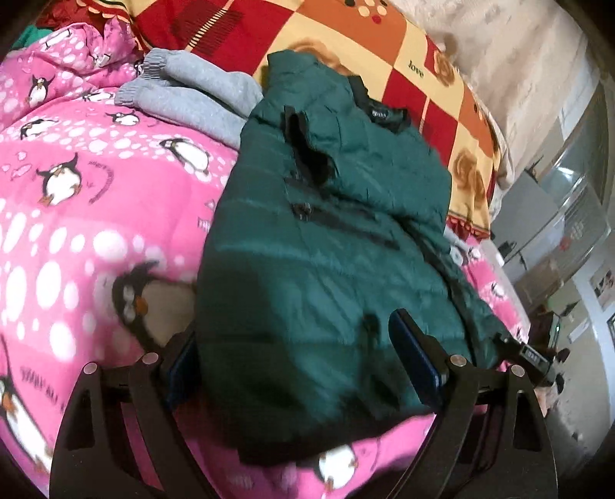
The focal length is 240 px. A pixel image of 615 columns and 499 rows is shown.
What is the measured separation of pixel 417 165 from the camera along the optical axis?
1.183 ft

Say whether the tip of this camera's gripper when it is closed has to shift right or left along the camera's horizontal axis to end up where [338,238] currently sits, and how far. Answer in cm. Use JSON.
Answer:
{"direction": "right", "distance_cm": 2.3}

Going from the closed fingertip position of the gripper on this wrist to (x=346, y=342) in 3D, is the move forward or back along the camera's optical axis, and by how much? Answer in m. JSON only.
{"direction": "back", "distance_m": 0.024}

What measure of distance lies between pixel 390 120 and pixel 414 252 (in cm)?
35.2

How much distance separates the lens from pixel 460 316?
17.7 centimetres

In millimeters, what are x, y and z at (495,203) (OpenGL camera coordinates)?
(820, 206, -759)

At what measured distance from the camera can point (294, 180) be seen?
19.4 centimetres

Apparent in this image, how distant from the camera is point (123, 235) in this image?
0.09 m

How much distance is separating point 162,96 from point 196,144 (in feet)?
0.34

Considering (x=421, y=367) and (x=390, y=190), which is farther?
(x=390, y=190)

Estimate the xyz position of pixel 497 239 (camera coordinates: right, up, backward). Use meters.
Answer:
(0.950, 0.060, -0.877)

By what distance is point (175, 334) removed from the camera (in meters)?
0.08

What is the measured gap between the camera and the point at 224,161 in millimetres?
211

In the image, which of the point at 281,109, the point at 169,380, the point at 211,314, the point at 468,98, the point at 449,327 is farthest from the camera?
the point at 468,98

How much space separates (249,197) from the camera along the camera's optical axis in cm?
14.3

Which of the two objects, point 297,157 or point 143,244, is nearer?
point 143,244

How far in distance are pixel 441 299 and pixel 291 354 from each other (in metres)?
0.16

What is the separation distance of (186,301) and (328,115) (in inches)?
11.15

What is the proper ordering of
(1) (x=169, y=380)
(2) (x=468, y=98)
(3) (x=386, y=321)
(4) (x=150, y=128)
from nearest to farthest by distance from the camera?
1. (1) (x=169, y=380)
2. (3) (x=386, y=321)
3. (4) (x=150, y=128)
4. (2) (x=468, y=98)

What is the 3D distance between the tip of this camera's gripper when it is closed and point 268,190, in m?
0.09

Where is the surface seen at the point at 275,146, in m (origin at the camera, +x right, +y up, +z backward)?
(-0.031, 0.108, -0.226)

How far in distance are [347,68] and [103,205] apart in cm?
50.8

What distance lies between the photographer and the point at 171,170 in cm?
14.6

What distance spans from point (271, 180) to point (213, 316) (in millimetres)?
116

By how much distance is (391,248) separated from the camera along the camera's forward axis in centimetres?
19.3

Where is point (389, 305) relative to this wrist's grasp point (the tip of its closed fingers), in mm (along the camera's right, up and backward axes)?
(53, 1, -7)

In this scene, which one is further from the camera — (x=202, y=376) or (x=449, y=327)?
(x=449, y=327)
